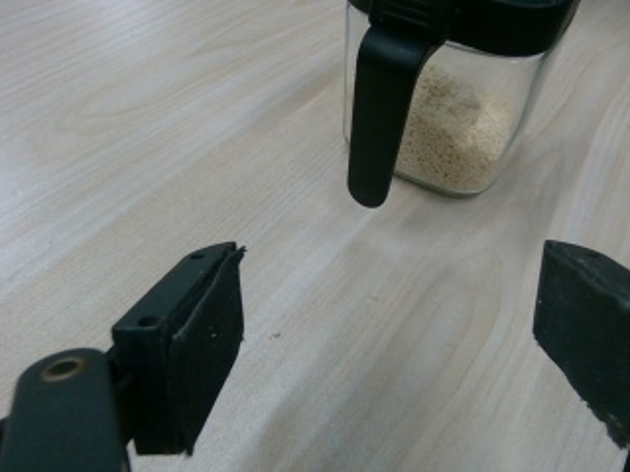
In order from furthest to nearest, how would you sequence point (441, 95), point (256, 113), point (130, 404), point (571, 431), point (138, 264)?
1. point (256, 113)
2. point (138, 264)
3. point (441, 95)
4. point (571, 431)
5. point (130, 404)

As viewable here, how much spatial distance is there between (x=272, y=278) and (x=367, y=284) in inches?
1.36

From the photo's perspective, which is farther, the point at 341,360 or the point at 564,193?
the point at 564,193

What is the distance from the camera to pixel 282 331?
0.145m

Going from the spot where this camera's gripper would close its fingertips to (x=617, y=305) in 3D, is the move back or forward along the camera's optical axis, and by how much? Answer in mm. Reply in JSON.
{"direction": "back", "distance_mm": 44}

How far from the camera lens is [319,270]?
0.159 metres

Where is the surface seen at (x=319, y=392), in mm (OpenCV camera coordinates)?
(2, 48, 133)

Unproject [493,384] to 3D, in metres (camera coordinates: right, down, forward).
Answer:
(0.057, 0.047, 0.131)

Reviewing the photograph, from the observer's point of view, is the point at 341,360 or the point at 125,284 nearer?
the point at 341,360

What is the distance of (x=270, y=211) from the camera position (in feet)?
0.581

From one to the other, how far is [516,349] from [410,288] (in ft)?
0.135

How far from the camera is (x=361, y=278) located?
0.157 meters

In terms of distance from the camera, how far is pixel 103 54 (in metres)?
0.250

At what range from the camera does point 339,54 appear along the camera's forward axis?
0.248 m

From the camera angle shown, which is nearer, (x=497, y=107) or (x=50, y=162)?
(x=497, y=107)

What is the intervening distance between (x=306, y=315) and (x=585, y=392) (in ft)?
0.296

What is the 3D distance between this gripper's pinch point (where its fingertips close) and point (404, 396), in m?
0.047

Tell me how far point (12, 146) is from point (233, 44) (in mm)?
124

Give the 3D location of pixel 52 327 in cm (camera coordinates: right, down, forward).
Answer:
(-8.7, 3.0, 15.0)

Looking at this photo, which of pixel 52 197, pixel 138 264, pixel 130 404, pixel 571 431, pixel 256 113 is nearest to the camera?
pixel 130 404

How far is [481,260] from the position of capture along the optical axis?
0.159 metres

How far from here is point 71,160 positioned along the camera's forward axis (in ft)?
0.652

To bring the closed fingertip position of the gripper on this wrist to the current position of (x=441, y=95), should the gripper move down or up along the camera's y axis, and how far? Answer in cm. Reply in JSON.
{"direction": "up", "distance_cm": 5.6}

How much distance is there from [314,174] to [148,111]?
0.093 m

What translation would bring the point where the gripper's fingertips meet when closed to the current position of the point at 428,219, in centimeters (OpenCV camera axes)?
(2.6, -1.4, 6.0)

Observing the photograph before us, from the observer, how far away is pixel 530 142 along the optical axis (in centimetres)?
19.8
